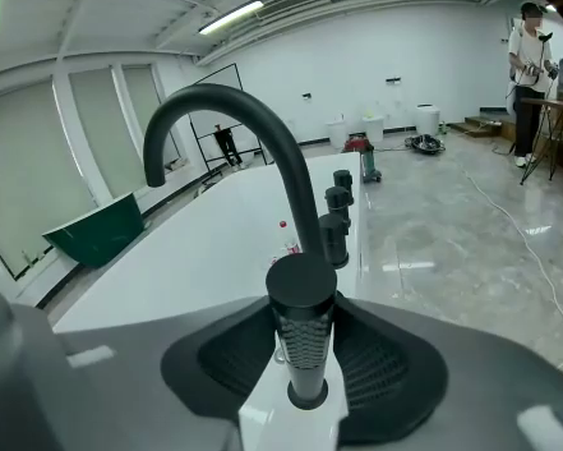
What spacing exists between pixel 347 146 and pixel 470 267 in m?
1.456

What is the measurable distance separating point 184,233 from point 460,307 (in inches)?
49.36

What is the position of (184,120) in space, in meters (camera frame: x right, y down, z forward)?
(-2.158, -2.187, 3.673)

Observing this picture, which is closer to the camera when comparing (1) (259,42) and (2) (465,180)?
(2) (465,180)

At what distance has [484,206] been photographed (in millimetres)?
983

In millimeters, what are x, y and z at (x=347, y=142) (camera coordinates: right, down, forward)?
(649, -822, 1730)

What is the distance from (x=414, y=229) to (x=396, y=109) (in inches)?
133.61

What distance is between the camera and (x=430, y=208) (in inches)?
46.87

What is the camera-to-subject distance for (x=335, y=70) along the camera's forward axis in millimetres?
3061

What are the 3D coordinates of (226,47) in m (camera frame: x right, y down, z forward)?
(-1.315, -3.721, 3.139)

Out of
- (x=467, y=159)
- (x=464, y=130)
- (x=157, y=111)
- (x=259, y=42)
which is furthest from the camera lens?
(x=259, y=42)

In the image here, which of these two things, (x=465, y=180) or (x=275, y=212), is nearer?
(x=275, y=212)

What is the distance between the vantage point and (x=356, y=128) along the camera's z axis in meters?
3.606

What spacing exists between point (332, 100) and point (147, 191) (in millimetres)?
3997

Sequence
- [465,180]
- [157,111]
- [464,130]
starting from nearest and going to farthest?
[157,111]
[465,180]
[464,130]

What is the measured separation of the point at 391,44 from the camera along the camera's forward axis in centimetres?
235.6

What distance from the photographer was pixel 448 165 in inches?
63.83

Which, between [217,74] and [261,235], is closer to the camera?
[261,235]

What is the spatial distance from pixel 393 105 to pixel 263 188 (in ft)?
12.317

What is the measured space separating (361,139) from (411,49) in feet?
10.042

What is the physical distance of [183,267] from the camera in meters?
0.778

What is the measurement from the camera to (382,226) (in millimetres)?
1231

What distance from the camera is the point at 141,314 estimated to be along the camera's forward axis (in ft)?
1.918
